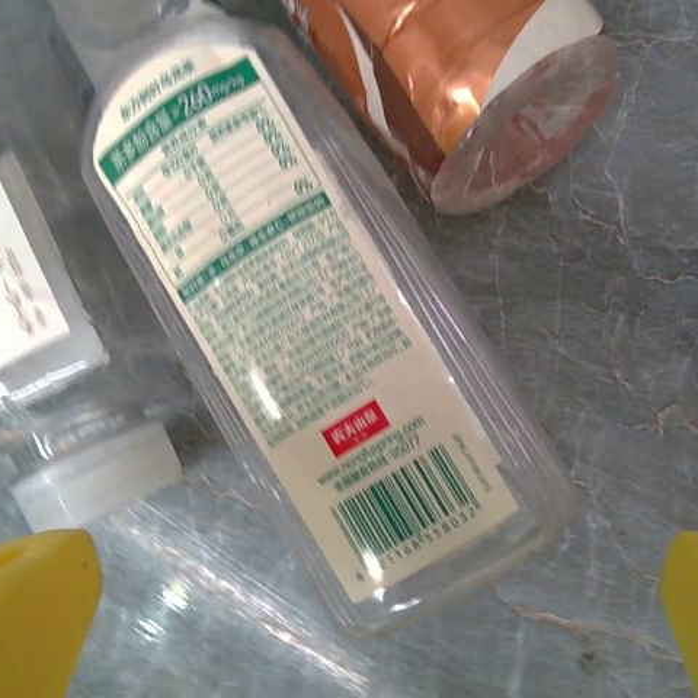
If the brown bottle seen at [474, 74] tows the white-green bottle seen at [330, 365] behind it, which way is the pair heading in the image, left or right?
Answer:
Right.
If the brown bottle seen at [474, 74] were knocked directly away from the white-green bottle seen at [330, 365], would it slide toward the left or right edge of the picture?
Answer:
Right.
